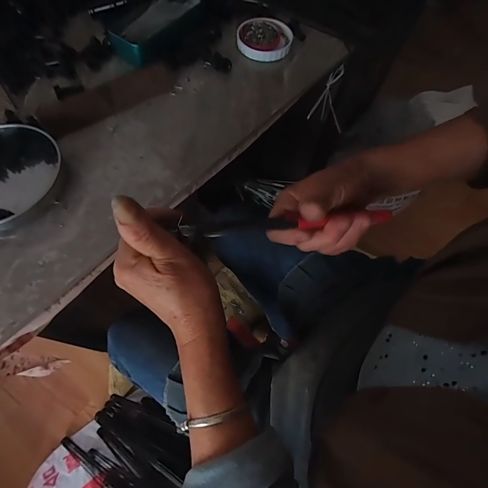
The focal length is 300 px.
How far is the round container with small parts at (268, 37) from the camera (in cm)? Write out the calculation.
Endpoints: (236, 39), (293, 39)
Real size ≈ 9.2 cm
Apparent size = 293 − 236 = 57 px
Depth = focal length × real size / apparent size = 300 × 9.2 / 57 = 48.4 cm
